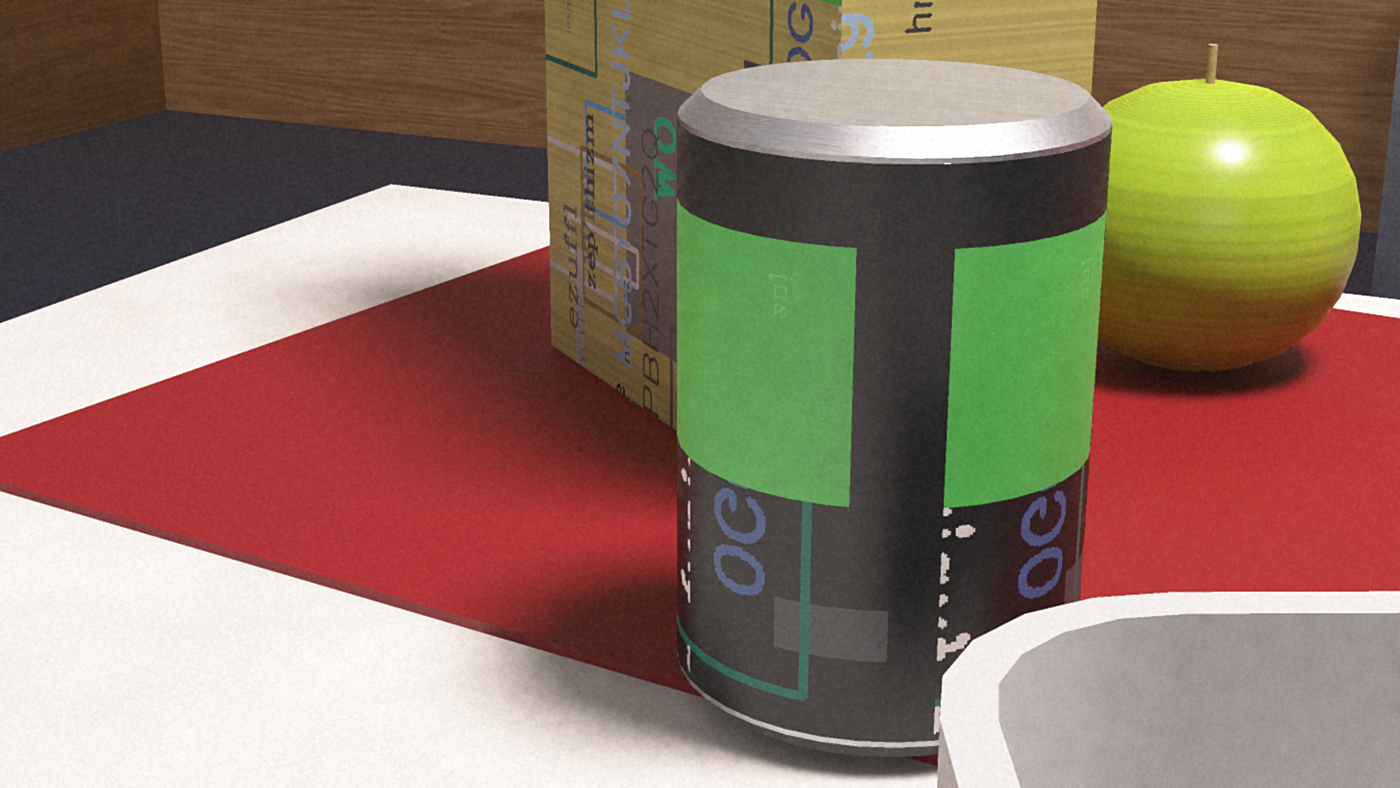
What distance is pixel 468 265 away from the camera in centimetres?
67.5

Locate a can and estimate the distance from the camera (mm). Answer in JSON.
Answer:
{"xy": [879, 382], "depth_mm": 328}

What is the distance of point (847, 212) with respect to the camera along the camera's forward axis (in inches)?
12.63

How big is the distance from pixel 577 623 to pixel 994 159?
13.8 cm

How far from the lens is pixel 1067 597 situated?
1.179ft

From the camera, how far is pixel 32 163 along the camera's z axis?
443.1cm

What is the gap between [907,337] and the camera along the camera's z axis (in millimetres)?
326

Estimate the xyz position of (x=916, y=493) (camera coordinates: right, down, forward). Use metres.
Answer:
(0.035, 0.016, 0.334)

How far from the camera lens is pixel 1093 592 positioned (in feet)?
1.380

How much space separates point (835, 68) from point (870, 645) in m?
0.105

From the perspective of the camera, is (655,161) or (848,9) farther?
(655,161)

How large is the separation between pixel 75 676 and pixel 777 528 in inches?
5.60

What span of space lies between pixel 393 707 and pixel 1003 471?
12.2 cm

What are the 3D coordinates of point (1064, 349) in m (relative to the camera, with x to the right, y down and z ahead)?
(0.060, -0.007, 0.339)

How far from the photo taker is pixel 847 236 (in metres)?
0.322

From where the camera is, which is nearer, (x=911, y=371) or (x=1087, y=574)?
(x=911, y=371)

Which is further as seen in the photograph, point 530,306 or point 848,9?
point 530,306

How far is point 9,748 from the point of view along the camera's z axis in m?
0.361
